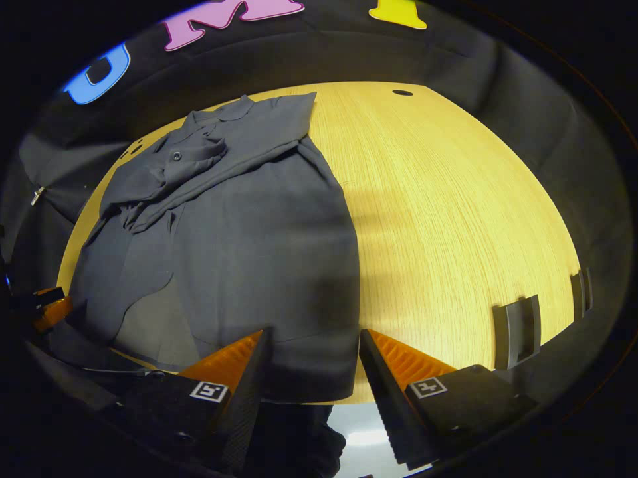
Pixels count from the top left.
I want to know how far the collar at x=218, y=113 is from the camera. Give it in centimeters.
40.5 centimeters

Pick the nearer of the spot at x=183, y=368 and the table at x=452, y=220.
the spot at x=183, y=368

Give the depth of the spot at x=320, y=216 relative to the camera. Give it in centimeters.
19.7 centimeters

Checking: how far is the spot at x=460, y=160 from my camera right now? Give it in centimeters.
23.3 centimeters

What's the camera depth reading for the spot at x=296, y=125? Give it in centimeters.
26.9 centimeters

